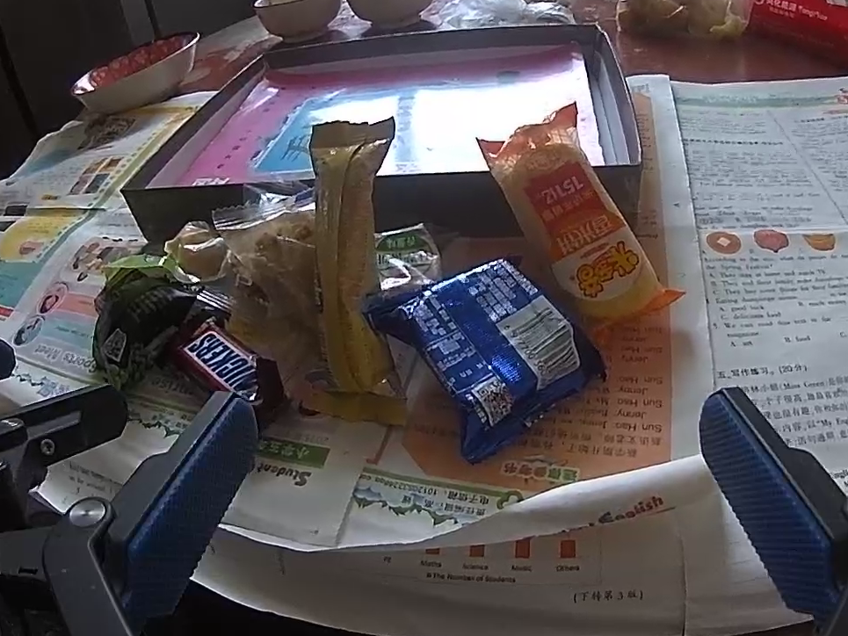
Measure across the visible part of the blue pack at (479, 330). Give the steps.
Real size ≈ 6.2 cm
Edges: (443, 280), (540, 416)
Size in the image = √((540 - 443)² + (416 - 280)²) = 167 px
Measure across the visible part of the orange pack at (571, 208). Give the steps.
Real size ≈ 9.2 cm
Edges: (525, 126), (634, 317)
Size in the image = √((634 - 525)² + (317 - 126)²) = 220 px
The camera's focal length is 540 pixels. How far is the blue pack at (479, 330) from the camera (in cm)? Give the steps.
Distance from the camera = focal length · real size / size in the image = 540 · 6.2 / 167 = 20.0 cm
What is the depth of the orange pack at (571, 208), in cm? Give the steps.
Distance from the camera = focal length · real size / size in the image = 540 · 9.2 / 220 = 22.6 cm
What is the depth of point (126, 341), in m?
0.202
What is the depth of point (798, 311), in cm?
21.4
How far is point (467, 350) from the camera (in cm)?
18.5
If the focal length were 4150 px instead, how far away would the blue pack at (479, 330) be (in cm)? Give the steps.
Distance from the camera = focal length · real size / size in the image = 4150 · 6.2 / 167 = 154.1 cm
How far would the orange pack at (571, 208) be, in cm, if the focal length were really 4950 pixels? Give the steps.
Distance from the camera = focal length · real size / size in the image = 4950 · 9.2 / 220 = 207.0 cm
